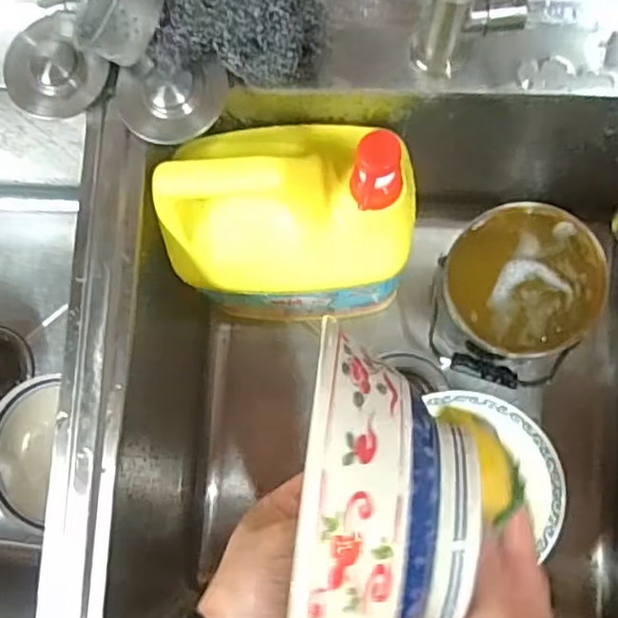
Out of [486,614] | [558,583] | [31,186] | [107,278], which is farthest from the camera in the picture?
[31,186]

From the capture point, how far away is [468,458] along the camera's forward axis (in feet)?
0.968

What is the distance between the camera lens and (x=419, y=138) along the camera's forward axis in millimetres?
747

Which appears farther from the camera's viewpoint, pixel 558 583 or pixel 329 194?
pixel 558 583

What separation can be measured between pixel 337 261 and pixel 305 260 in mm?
26

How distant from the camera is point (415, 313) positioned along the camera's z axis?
0.752m

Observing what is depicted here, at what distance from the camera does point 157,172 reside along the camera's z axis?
1.636 feet

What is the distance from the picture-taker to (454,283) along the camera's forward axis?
2.079 ft

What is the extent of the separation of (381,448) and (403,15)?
14.98 inches

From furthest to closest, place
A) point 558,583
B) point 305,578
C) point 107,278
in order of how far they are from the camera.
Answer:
1. point 558,583
2. point 107,278
3. point 305,578

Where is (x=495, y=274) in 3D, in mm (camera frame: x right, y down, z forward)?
(172, -31, 634)

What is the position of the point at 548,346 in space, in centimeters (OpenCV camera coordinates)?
(22.2, 3.6, 63.4)

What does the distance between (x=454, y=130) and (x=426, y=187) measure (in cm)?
6.7

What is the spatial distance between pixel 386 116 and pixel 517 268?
0.191 meters

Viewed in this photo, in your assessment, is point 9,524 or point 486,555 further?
point 9,524

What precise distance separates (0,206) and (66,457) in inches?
17.96

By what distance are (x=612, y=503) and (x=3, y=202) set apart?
0.781 metres

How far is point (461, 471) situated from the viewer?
29.0 cm

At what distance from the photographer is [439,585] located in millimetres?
275

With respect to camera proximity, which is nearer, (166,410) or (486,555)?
(486,555)

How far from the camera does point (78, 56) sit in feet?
1.718

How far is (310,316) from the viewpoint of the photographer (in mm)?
674

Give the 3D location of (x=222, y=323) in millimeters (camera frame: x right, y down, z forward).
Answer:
(-101, 18, 773)
